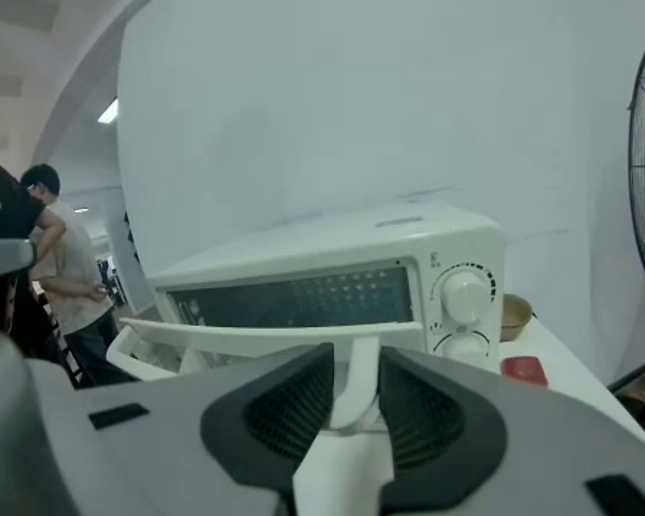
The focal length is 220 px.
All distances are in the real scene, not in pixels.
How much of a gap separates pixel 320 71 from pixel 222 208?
428 millimetres

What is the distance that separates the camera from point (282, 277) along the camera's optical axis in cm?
20.0

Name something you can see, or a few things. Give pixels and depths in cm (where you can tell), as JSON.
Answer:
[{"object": "bowl", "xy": [514, 310], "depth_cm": 31.5}, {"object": "white door handle", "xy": [232, 337]}]

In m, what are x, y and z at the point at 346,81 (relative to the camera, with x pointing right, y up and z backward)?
(0.039, 0.395, -0.400)

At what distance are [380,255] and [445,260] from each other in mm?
50

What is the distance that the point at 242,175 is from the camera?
535mm

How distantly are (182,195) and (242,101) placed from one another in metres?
0.326

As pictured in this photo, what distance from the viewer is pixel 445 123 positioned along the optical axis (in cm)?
37.0

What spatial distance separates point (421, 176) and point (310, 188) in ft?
0.839

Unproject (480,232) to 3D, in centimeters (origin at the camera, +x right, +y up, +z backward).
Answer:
(11.5, 1.8, -13.3)

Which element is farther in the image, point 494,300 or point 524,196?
point 524,196

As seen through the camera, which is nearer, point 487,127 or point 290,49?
point 487,127

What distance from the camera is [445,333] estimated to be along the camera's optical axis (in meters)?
0.162

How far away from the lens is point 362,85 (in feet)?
1.294

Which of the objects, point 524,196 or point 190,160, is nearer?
point 524,196

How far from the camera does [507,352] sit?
26.9 centimetres

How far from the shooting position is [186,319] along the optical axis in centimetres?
29.9

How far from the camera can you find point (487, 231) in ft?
0.429
